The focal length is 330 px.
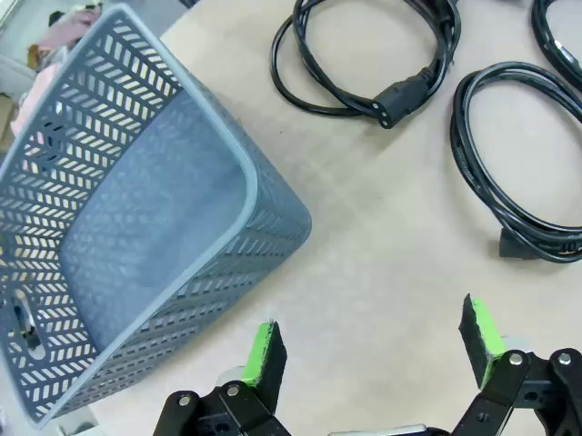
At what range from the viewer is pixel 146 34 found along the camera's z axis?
6.60 inches

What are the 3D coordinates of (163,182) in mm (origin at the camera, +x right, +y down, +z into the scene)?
(-124, -40, 300)

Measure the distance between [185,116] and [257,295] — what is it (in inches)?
7.22

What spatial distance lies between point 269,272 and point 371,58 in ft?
0.652

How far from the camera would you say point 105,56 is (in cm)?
22.2

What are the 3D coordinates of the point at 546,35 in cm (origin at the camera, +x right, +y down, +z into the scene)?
(21.9, -16.1, 18.6)

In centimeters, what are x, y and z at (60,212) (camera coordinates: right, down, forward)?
(-26.8, -1.3, 31.7)

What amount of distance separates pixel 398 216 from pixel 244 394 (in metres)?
0.182

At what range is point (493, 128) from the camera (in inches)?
8.46

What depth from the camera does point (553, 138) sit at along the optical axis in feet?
0.646

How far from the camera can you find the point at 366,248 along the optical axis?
238 millimetres

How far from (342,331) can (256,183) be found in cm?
15.4

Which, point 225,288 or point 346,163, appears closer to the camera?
point 225,288

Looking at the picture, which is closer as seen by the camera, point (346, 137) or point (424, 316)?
point (424, 316)

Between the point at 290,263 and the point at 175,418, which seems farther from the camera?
the point at 290,263

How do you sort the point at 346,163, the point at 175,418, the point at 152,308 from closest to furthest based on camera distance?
the point at 175,418 < the point at 152,308 < the point at 346,163

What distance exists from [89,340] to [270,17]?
1.319 ft

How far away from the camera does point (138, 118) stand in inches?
11.78

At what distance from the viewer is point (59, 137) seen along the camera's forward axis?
0.249 m

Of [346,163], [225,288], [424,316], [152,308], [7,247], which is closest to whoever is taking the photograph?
[152,308]

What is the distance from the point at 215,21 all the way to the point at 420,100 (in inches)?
9.73

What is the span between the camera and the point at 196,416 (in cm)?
8.4

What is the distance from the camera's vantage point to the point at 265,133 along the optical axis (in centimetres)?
27.6
